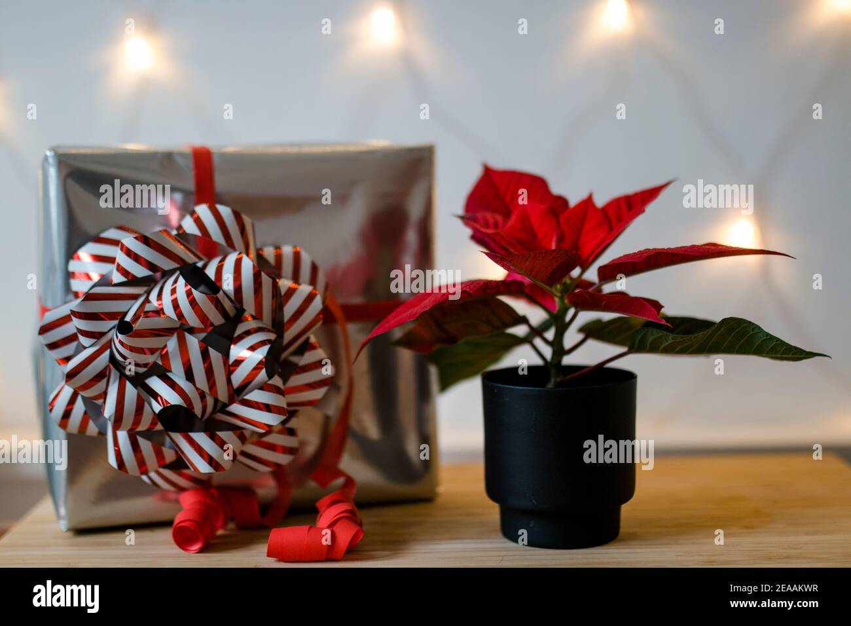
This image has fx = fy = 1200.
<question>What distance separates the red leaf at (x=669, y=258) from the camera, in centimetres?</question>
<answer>60.7 centimetres.</answer>
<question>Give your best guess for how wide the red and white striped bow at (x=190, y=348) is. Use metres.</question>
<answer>0.145 metres.</answer>
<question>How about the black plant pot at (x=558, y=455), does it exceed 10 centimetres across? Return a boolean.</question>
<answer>False</answer>
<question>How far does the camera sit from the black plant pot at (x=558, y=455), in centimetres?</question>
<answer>61.7 centimetres.</answer>
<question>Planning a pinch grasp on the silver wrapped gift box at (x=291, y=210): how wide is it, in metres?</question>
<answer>0.197 metres.</answer>
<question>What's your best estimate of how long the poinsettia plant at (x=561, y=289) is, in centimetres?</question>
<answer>22.8 centimetres.</answer>
